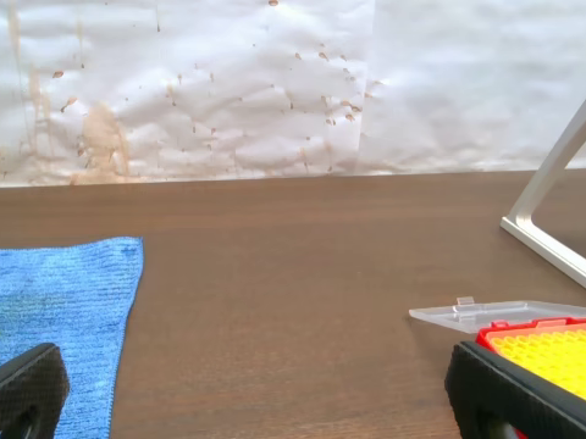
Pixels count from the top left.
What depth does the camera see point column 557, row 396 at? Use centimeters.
7.2
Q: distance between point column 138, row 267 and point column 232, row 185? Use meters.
0.240
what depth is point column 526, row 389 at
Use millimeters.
75
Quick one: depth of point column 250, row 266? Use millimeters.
424
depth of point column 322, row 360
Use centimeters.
32.2
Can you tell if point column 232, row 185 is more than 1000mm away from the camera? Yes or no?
no
